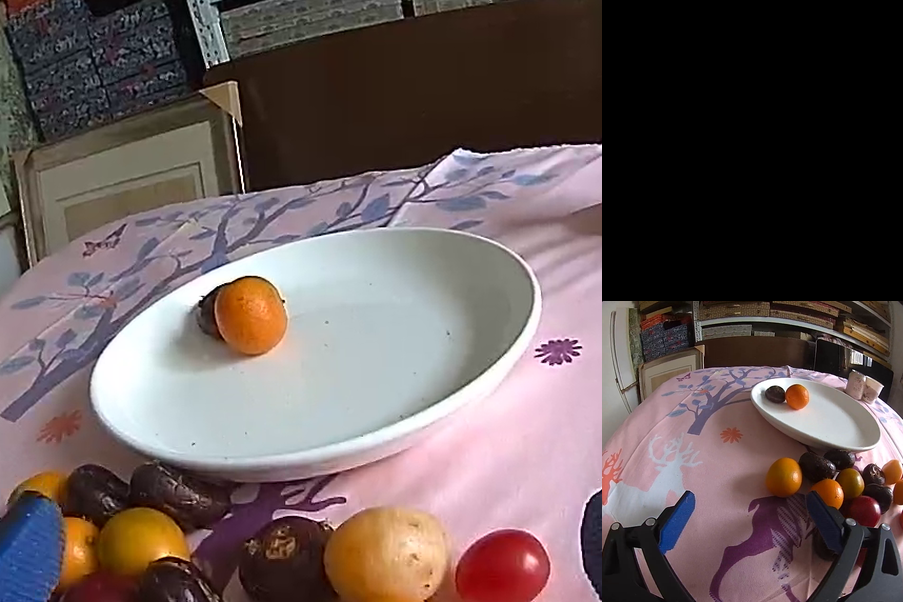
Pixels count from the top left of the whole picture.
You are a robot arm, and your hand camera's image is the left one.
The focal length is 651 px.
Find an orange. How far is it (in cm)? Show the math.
Pixel: (251, 314)
Edges: (238, 279), (264, 353)
Apparent size = sqrt((264 - 238)^2 + (353 - 279)^2) = 78 px
Physical size ≈ 4.7 cm
Depth = focal length * physical size / apparent size = 651 * 4.7 / 78 = 39.2 cm
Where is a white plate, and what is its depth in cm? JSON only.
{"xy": [406, 354], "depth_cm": 36.0}
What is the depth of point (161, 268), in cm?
59.8
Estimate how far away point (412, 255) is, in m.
0.439
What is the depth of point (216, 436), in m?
0.328
